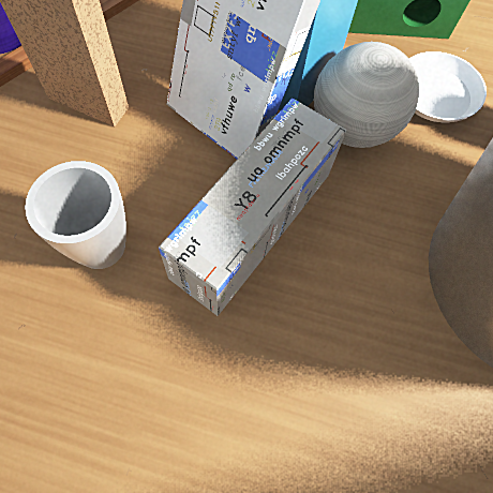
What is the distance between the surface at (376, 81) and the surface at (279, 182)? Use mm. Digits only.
82
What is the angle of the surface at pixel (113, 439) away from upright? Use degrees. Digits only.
90
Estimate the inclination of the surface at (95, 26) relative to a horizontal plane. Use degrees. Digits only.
90
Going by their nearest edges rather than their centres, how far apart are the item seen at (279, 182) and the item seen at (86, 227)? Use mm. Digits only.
24
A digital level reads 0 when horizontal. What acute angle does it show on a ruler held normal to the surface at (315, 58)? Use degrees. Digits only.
0
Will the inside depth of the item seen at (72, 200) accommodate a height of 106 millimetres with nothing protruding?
No.
